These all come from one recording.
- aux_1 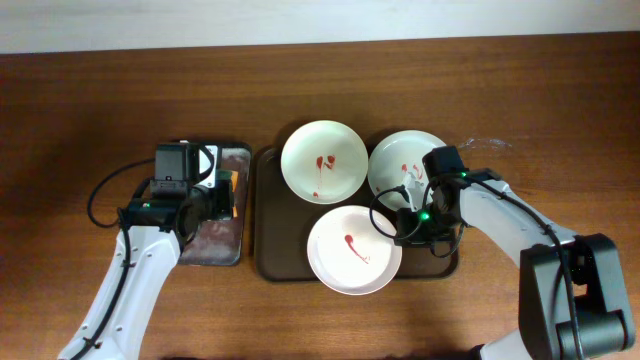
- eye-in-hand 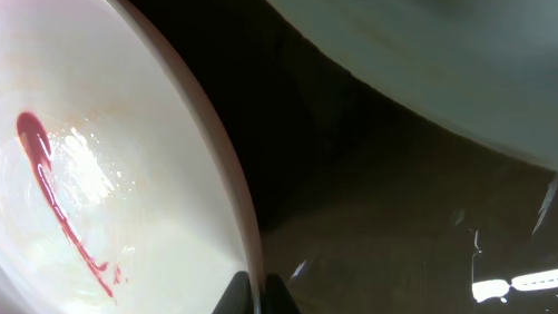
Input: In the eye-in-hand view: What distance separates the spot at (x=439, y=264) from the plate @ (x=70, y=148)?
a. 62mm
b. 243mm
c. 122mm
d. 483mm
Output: c. 122mm
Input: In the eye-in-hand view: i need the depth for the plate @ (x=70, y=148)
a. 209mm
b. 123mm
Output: b. 123mm
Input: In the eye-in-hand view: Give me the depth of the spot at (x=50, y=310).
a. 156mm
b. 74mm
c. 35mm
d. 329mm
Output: a. 156mm
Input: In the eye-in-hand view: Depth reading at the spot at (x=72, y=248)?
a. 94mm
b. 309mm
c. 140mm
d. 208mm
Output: c. 140mm
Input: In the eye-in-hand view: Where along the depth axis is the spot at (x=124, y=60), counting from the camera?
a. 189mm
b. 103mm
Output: b. 103mm
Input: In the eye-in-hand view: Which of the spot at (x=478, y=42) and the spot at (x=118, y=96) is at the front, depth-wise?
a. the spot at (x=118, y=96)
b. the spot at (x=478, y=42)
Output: b. the spot at (x=478, y=42)
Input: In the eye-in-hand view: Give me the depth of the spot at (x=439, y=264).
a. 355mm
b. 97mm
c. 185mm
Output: b. 97mm
